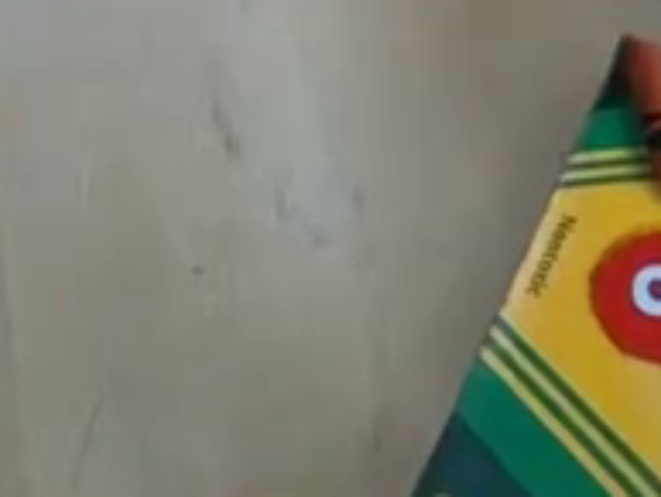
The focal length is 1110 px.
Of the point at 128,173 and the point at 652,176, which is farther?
the point at 128,173

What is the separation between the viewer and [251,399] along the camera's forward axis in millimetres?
139

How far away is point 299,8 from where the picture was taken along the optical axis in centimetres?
17.0

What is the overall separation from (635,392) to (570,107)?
0.160ft

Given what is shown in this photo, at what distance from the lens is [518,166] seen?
0.149m

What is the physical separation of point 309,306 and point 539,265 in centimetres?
3.1

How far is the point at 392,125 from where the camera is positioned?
156 millimetres

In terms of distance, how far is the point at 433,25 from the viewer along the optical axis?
0.164m

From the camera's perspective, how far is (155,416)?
0.140 meters

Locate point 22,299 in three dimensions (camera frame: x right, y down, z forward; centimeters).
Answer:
(-3.7, 0.7, 15.3)

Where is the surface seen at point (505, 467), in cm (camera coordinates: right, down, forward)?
(1.8, 2.3, 11.8)

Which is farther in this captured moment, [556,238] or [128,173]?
[128,173]

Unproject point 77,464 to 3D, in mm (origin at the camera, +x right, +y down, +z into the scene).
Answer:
(-28, 25, 139)

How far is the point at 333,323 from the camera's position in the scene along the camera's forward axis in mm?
142

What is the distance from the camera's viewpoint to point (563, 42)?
158 millimetres

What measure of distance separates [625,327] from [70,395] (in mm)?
67

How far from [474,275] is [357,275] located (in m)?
0.015

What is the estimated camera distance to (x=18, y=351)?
149mm

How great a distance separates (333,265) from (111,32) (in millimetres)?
52

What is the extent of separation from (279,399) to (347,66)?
0.051 metres
